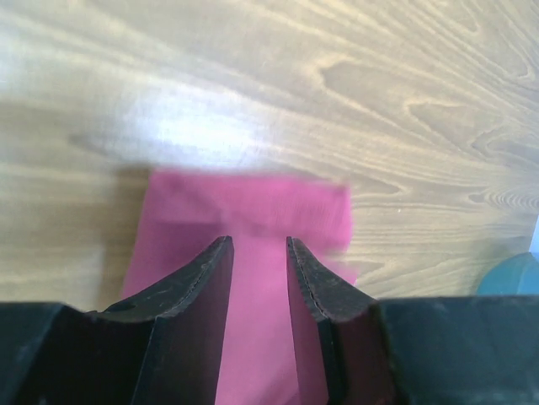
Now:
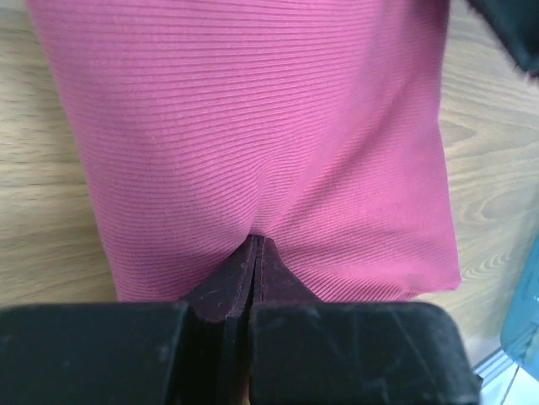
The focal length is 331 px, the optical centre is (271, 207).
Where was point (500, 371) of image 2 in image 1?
out of view
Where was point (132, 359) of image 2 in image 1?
on the gripper
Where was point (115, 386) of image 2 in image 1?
on the gripper
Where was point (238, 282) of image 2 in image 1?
on the gripper
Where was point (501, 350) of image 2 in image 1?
out of view
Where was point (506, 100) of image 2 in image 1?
[408, 238]
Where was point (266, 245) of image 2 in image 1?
on the gripper
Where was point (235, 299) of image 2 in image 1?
on the gripper
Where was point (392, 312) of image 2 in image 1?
on the gripper
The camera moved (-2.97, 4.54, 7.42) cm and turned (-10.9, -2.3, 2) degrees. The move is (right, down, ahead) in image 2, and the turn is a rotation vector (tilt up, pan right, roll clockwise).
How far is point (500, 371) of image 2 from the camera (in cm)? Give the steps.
Same point in image 1: out of view, so can't triangulate
Depth ≈ 57.3 cm
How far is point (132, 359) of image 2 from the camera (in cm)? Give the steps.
Same point in image 1: it moves with the camera, so can't triangulate
Depth ≈ 3.1 cm
